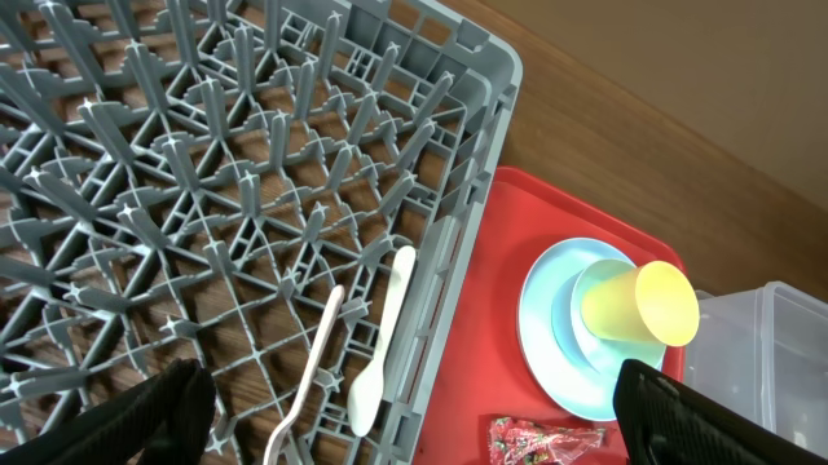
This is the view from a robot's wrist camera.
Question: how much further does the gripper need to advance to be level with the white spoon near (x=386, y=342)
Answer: About 199 millimeters.

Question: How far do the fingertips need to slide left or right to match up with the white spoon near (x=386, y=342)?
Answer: 23 millimeters left.

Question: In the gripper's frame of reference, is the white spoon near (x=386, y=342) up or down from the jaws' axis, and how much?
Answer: 160 millimeters down.

